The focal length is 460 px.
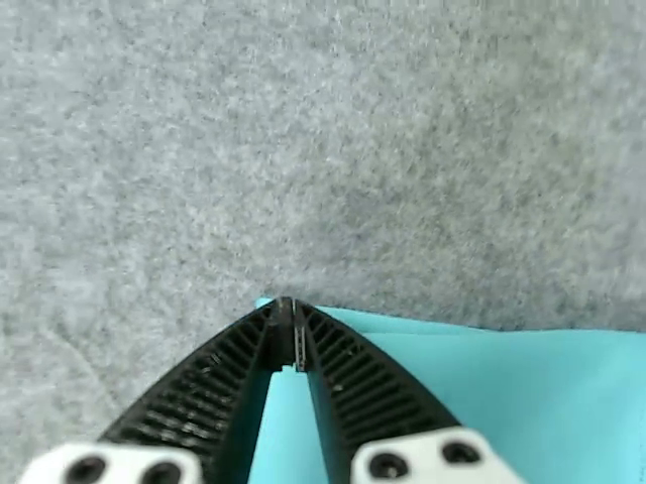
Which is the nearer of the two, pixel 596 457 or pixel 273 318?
pixel 273 318

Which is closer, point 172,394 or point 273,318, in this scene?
point 172,394

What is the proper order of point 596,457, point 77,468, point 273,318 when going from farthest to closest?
point 596,457 > point 273,318 > point 77,468

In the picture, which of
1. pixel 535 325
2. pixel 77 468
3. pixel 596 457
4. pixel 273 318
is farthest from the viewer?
pixel 535 325

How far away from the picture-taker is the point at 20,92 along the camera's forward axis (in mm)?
147

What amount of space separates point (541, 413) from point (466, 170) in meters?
0.083

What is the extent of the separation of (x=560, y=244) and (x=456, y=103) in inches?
2.51

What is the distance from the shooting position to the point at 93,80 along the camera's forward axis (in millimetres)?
149

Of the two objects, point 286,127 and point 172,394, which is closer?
point 172,394

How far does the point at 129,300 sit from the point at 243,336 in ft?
0.215

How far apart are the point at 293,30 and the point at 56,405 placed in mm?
151

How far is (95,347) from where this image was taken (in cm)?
15.8

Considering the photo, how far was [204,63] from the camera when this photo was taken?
151 mm

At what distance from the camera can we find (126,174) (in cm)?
15.3

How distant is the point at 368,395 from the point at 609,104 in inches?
5.58

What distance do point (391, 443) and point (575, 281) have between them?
0.127 metres

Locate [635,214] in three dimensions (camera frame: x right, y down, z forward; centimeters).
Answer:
(11.8, -0.8, 16.8)

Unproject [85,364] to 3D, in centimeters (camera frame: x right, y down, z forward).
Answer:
(-7.7, 4.4, 15.8)

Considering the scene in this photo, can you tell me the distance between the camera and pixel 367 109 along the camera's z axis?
157 mm

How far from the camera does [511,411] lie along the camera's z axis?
0.147 m

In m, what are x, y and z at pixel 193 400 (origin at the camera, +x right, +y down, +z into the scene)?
(-0.022, 0.031, 0.088)

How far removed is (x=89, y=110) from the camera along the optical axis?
0.150 metres

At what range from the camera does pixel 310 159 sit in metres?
0.158
